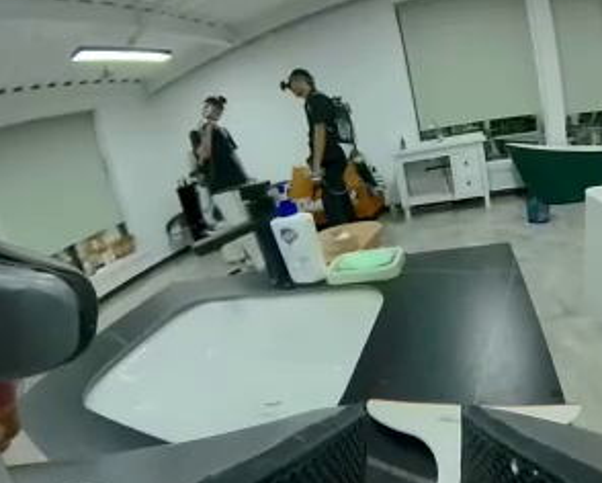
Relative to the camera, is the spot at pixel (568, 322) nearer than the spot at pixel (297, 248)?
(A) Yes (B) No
B
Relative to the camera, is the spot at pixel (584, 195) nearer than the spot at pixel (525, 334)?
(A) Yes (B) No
B
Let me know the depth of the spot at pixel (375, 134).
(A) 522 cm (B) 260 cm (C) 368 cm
C
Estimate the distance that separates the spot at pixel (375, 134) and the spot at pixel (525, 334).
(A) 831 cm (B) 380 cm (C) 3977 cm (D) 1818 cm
B
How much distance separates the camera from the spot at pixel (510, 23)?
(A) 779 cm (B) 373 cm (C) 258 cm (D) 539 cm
C
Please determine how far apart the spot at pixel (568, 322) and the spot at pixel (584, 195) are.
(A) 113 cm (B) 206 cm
B
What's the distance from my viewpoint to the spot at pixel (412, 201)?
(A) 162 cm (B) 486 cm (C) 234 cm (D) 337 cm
D
